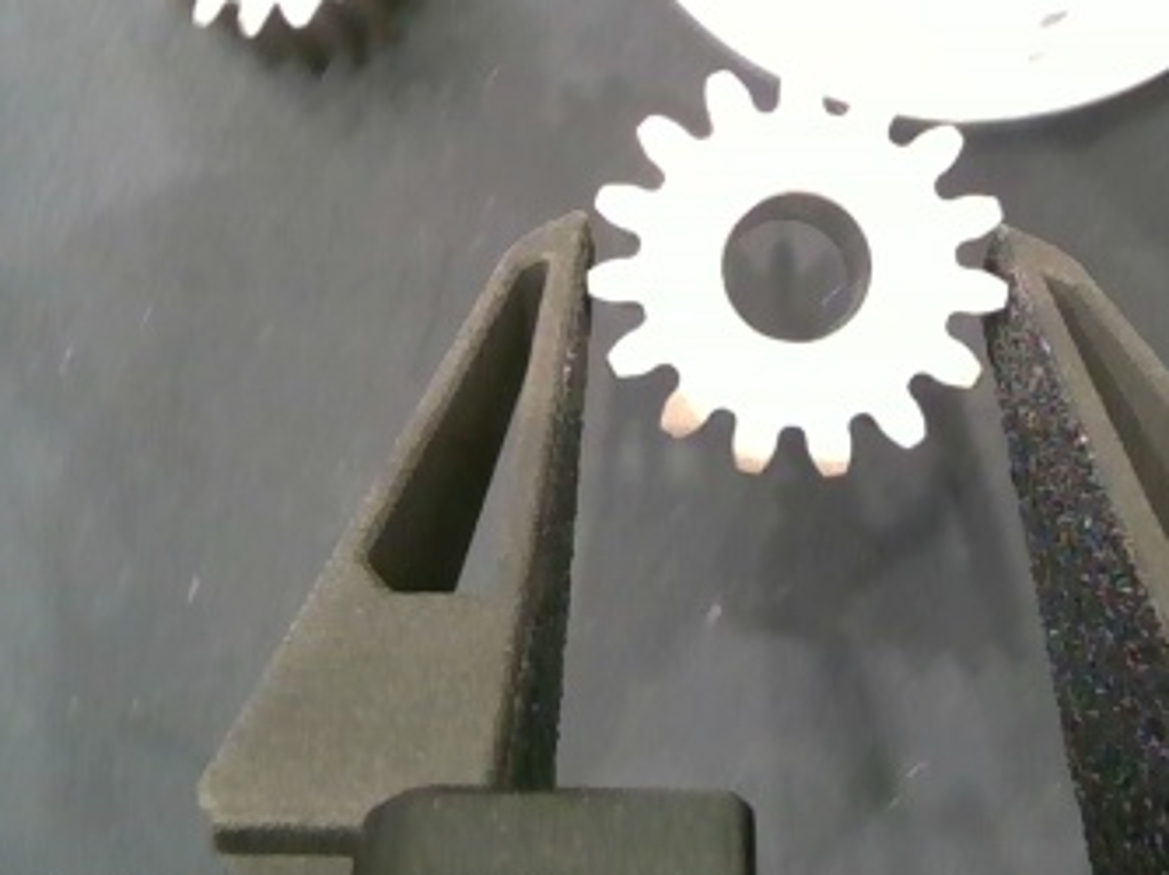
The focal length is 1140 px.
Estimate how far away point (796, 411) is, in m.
0.11
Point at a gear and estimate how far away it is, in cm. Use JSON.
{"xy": [806, 166], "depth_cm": 11.4}
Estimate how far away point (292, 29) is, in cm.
19.3
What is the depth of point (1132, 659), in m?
0.08
